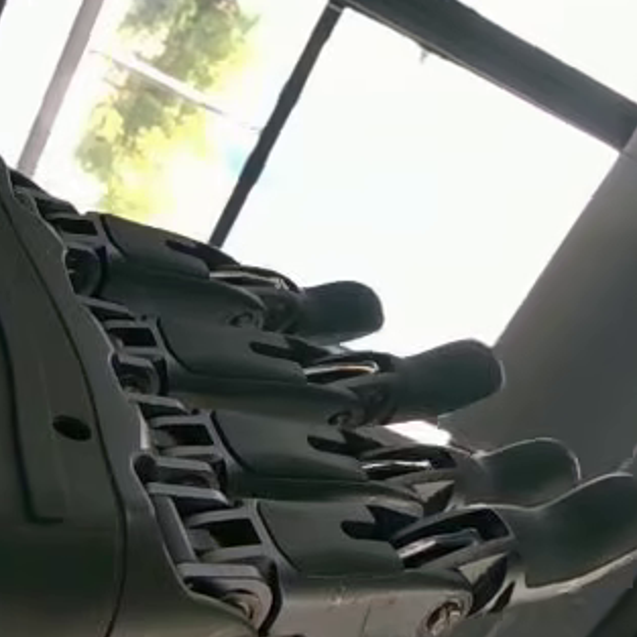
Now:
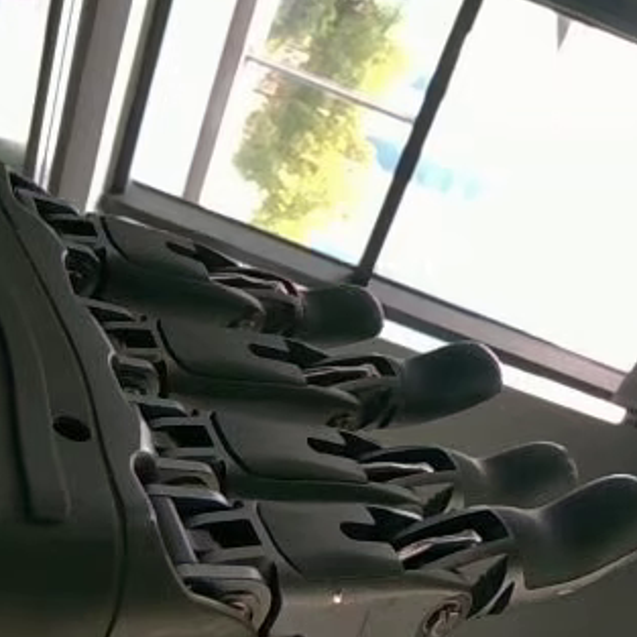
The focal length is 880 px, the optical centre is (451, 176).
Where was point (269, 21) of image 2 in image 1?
[122, 10]
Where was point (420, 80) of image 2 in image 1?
[272, 88]
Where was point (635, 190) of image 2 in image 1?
[475, 218]
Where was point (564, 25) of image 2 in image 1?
[420, 51]
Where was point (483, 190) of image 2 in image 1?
[326, 205]
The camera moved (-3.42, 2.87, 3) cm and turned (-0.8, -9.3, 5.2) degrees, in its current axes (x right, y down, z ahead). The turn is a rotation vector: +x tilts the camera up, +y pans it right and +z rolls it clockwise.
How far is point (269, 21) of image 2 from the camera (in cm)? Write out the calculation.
In image 1: (122, 10)
Lens distortion: small
With the camera's turn undone = (122, 10) rotated by (0.8, 9.3, -5.2) degrees = (263, 28)
Shift in y = 28 - 21 = 7 px, too small to triangulate
Depth ≈ 291.2 cm
